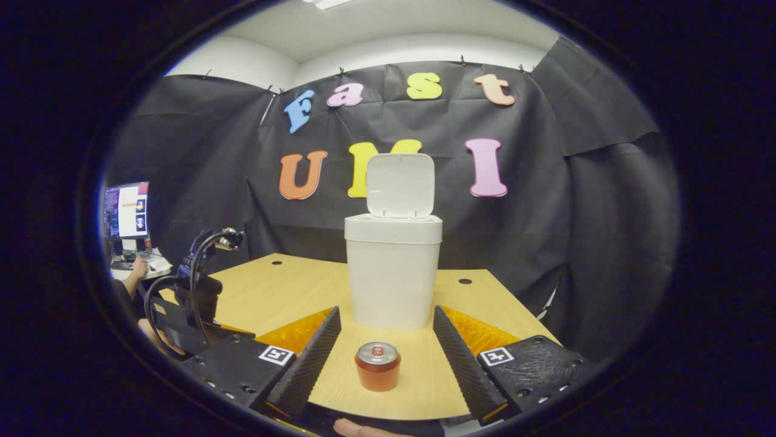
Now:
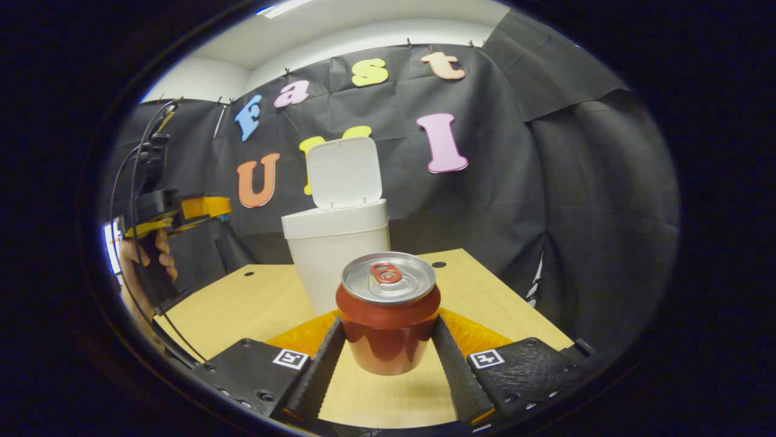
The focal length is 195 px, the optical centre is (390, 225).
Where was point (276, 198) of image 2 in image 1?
[318, 194]
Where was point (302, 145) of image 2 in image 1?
[352, 149]
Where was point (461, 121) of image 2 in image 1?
[506, 149]
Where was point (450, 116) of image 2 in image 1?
[497, 143]
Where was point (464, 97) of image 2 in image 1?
[512, 124]
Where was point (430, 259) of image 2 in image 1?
[456, 275]
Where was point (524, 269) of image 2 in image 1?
[538, 295]
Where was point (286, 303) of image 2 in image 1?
[316, 297]
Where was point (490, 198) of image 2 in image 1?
[521, 225]
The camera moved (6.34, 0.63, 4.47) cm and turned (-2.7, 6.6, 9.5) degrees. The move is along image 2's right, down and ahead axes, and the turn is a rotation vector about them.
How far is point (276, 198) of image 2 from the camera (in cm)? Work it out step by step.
In image 1: (318, 194)
Lens distortion: too large to triangulate
Depth ≈ 81.8 cm
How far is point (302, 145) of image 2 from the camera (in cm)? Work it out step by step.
In image 1: (352, 149)
Lens distortion: too large to triangulate
Depth ≈ 78.2 cm
